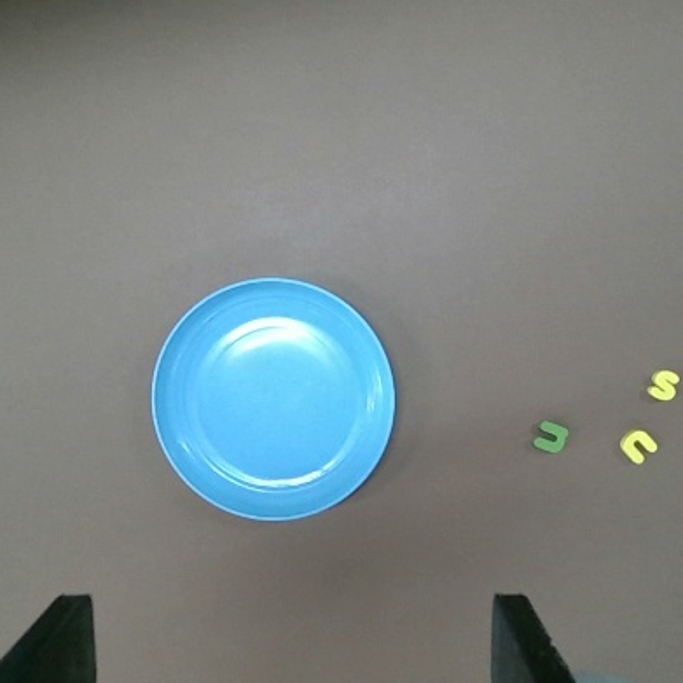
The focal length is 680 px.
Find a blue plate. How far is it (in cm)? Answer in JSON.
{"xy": [271, 376], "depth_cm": 56.7}
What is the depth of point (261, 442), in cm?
56.9
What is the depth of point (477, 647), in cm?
57.7
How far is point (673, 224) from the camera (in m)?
0.550
